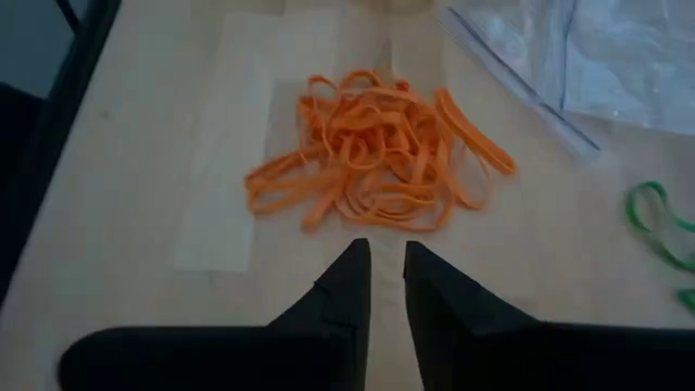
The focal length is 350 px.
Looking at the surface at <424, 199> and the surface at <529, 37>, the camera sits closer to the surface at <424, 199>.
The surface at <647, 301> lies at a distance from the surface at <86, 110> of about 37.6 centimeters.
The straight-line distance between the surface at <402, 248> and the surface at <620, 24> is 30.6 centimeters.
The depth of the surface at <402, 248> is 21.3 centimeters.
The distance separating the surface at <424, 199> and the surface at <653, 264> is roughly 16.1 centimeters.
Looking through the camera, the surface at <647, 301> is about 22.1 centimeters away.
